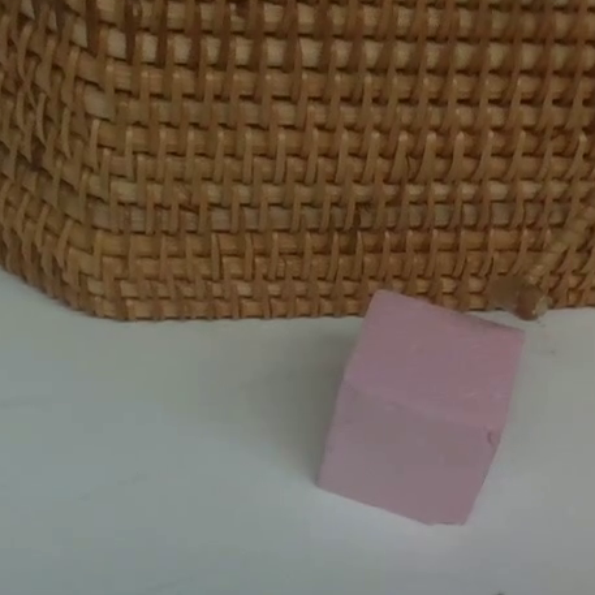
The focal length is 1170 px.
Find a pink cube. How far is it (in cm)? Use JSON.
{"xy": [434, 357], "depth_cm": 25.2}
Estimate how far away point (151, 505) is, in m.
0.262
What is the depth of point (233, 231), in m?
0.284
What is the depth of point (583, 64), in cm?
26.3
